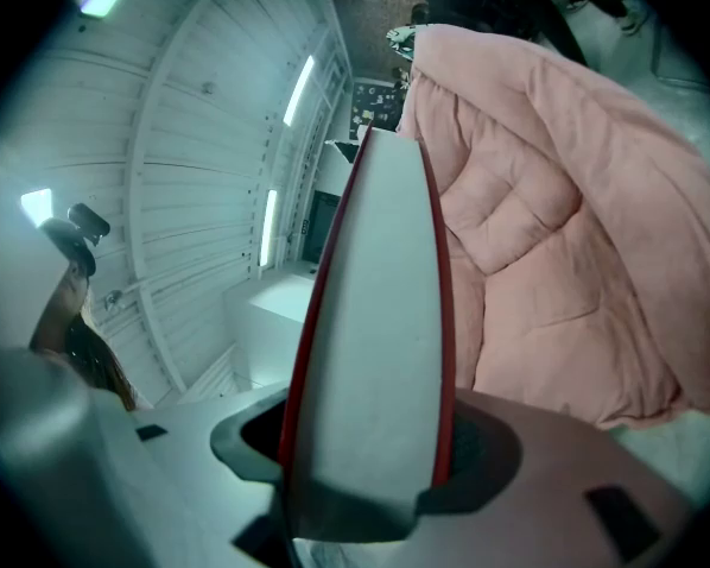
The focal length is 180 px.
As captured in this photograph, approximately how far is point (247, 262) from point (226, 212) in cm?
98.0

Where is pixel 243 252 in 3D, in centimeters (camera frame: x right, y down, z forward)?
(-178.8, -51.9, 262.5)

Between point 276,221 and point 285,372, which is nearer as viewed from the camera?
point 285,372

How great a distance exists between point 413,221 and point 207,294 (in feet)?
9.18

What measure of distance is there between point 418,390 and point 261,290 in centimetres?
303.8

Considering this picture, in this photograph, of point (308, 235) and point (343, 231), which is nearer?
point (343, 231)

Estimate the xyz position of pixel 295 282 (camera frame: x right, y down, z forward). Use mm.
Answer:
(-1117, -37, 3246)

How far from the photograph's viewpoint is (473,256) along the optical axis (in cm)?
45.7

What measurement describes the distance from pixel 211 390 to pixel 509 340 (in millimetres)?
3802

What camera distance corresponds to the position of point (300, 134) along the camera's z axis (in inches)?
107.30

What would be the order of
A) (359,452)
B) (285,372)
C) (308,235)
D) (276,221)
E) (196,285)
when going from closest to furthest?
(359,452)
(196,285)
(285,372)
(276,221)
(308,235)

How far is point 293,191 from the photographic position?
320.7 centimetres

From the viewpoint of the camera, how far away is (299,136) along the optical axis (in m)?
2.73

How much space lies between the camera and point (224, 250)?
2190 millimetres

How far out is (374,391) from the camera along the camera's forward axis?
6.8cm

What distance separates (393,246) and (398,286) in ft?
0.08

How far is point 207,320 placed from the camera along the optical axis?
2.10m

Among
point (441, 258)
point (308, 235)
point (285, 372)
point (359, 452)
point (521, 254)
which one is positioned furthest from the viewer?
point (308, 235)

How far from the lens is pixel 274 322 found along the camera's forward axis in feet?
7.65

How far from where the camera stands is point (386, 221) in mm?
103

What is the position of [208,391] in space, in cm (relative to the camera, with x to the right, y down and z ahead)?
(-245.1, 173.7, 219.5)

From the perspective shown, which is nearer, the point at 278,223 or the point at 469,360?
the point at 469,360

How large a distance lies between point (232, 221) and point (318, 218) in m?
2.21
